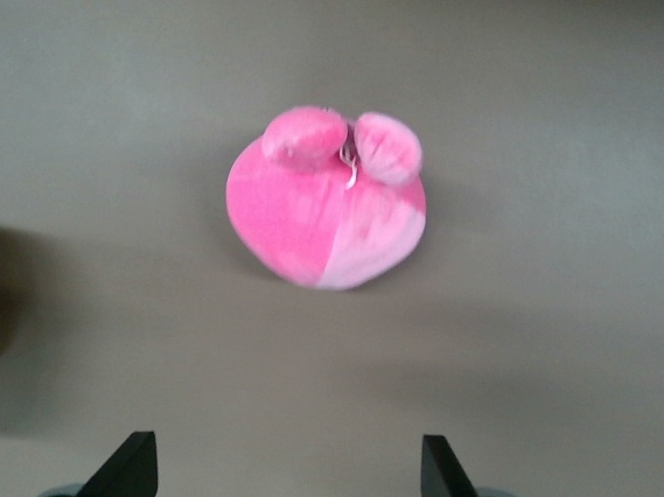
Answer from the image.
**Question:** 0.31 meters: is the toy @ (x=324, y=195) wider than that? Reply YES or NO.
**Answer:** NO

